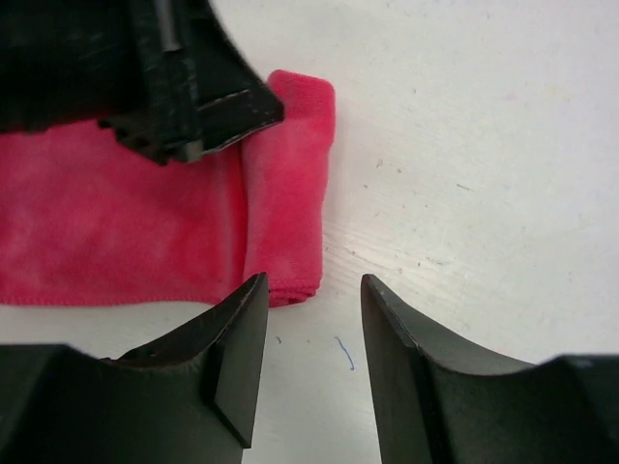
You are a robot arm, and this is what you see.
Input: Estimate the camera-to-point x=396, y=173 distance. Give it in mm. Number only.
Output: 272
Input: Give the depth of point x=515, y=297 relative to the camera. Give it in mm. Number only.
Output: 260
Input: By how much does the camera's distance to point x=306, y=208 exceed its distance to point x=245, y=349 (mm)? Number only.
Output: 117
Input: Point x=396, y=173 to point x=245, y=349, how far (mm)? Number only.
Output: 199
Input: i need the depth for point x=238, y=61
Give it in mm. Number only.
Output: 198
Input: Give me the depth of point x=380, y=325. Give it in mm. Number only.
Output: 108
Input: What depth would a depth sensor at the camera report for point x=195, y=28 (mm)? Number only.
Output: 173
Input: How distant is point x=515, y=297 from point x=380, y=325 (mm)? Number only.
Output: 194
